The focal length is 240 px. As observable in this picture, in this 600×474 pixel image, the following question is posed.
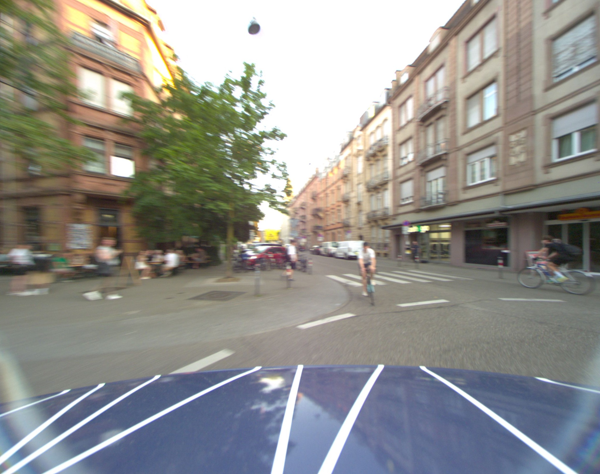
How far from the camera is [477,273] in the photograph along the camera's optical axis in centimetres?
1257

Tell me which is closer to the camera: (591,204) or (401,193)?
(591,204)

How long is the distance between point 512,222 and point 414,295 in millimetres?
8711

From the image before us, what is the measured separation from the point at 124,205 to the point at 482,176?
21.8m

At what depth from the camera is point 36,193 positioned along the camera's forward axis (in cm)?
1316

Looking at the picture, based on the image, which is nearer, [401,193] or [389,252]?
[401,193]

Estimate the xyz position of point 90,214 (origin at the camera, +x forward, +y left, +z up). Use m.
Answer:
(13.54, 11.76, 1.24)

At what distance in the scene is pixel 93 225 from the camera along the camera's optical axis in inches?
535

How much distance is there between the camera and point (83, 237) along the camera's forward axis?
1328cm

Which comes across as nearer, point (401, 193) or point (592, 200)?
point (592, 200)

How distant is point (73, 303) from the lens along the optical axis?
7027 millimetres

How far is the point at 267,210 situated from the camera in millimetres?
9369

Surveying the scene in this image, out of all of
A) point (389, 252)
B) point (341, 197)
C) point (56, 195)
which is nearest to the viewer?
point (56, 195)

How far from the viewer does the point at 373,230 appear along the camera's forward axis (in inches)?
1084

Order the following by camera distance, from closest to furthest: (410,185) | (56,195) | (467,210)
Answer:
1. (56,195)
2. (467,210)
3. (410,185)

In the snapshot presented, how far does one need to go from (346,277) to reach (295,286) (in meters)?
4.08

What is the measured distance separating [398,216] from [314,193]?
40.5 metres

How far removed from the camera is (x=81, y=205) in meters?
13.0

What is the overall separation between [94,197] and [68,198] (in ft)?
4.37

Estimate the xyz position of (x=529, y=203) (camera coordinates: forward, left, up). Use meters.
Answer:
(11.55, -11.17, 1.58)

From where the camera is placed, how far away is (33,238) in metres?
14.3

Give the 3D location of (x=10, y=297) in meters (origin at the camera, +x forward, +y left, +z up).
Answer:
(7.71, 9.38, -1.98)

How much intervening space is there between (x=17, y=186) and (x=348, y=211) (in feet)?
101
